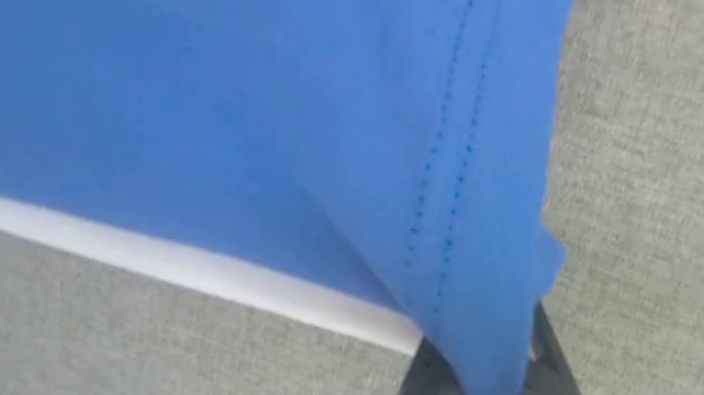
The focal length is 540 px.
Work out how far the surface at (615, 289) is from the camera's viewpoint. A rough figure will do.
around 0.12 m
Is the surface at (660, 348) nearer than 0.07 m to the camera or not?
no
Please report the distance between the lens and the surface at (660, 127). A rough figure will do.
around 0.11 m
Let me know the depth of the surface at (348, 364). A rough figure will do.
around 0.14 m
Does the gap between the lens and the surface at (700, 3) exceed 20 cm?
no
